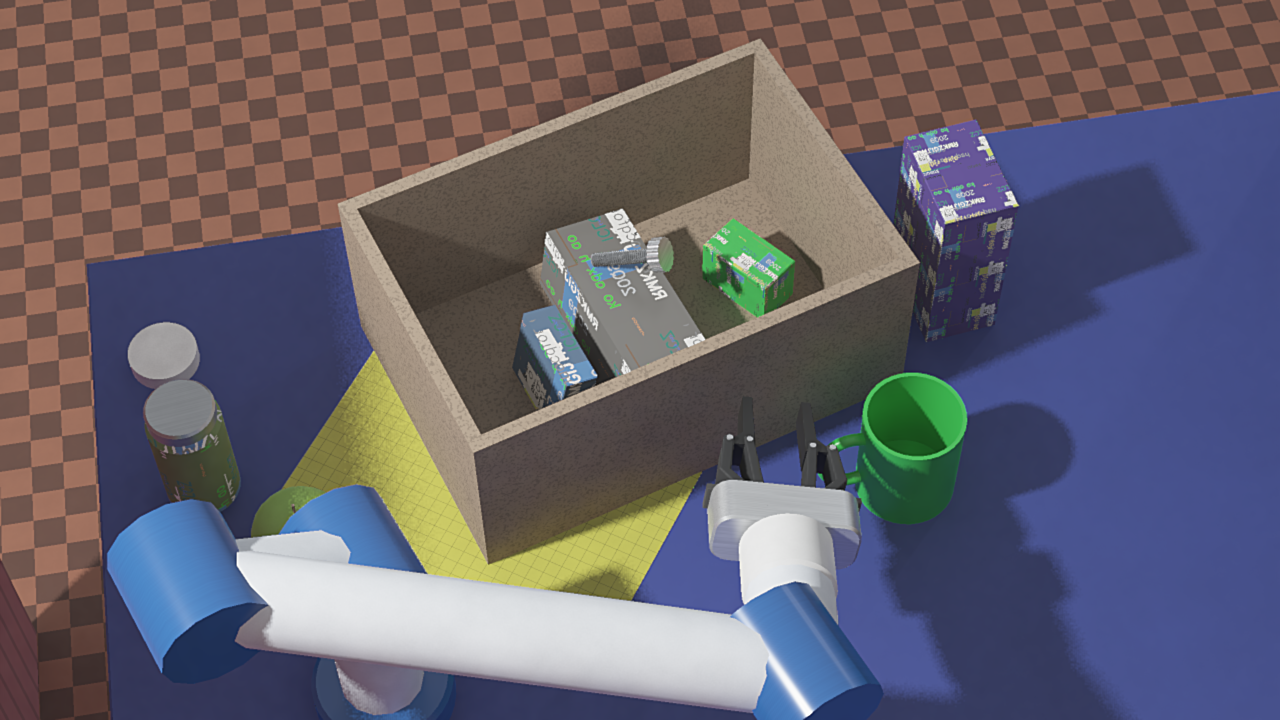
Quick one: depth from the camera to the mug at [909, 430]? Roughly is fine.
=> 1.9 meters
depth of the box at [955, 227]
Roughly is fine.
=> 1.8 meters
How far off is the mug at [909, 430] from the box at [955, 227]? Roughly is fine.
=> 0.2 meters
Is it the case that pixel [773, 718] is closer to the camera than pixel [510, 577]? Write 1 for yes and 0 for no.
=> 1
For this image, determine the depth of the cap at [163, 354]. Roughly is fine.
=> 2.0 meters
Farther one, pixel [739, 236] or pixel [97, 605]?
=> pixel [97, 605]
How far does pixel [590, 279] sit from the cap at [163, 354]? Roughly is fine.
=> 0.4 meters
